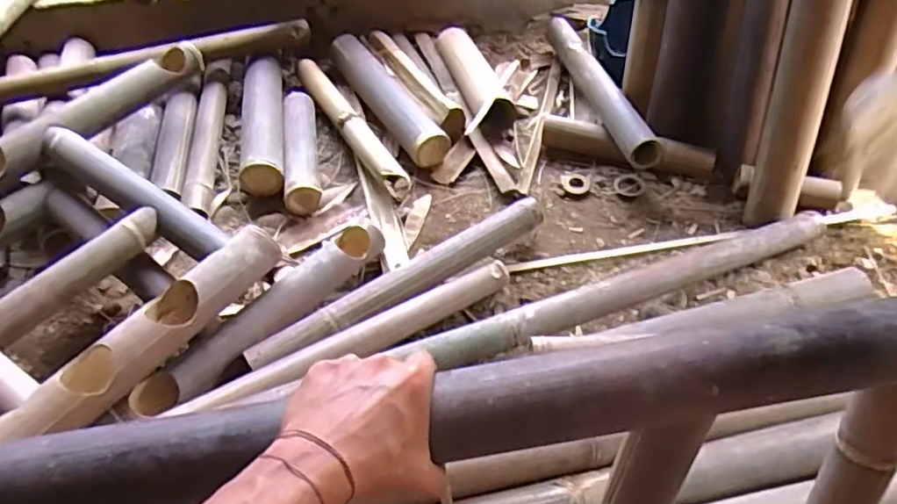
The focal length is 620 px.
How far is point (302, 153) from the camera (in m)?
1.242
